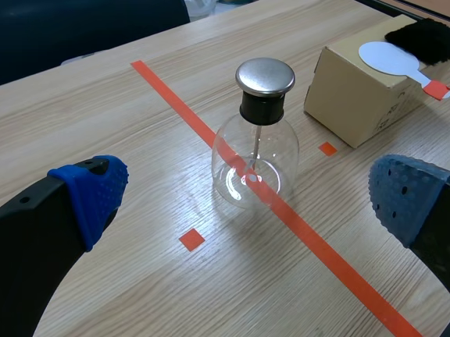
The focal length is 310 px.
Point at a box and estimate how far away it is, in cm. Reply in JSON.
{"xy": [356, 99], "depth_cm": 37.2}
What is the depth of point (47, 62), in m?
0.548
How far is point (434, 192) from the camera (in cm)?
7.7
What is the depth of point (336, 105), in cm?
40.0
